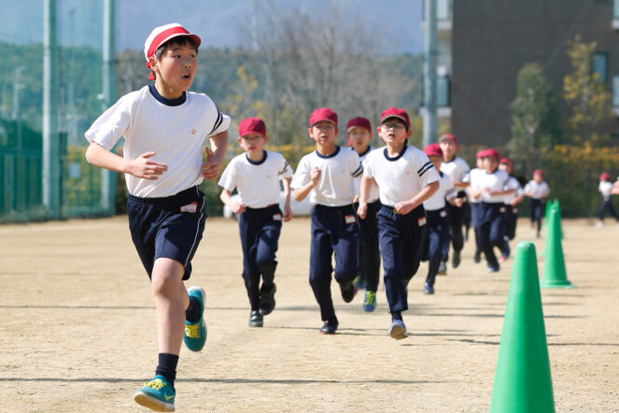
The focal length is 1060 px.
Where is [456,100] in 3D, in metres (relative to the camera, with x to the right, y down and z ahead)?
(6.26, -4.52, 45.06)

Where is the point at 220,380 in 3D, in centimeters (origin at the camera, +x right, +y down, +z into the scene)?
(-56, 110, 671)

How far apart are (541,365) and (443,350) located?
3312 millimetres

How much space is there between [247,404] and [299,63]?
152 ft

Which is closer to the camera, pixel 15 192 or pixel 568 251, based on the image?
pixel 568 251

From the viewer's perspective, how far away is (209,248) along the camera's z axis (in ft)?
72.1

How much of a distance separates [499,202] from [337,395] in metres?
9.94

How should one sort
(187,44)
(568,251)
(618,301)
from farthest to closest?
1. (568,251)
2. (618,301)
3. (187,44)

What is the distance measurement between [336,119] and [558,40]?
3690cm

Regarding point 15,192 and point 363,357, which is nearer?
point 363,357

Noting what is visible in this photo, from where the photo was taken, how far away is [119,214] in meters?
40.4

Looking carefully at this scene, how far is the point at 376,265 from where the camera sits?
10.6 metres

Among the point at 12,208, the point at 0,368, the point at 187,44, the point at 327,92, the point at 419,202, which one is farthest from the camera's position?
the point at 327,92

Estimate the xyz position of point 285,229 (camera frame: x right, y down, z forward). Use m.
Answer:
(-0.77, 0.72, 33.48)

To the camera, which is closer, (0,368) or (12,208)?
(0,368)

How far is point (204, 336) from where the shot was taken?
21.5 ft

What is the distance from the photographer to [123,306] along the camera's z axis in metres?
10.9

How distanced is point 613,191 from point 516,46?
34189 mm

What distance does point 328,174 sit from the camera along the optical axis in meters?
9.60

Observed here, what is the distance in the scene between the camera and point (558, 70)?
45.0 metres

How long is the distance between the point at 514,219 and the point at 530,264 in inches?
632

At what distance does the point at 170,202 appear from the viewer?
230 inches

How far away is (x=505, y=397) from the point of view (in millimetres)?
4797
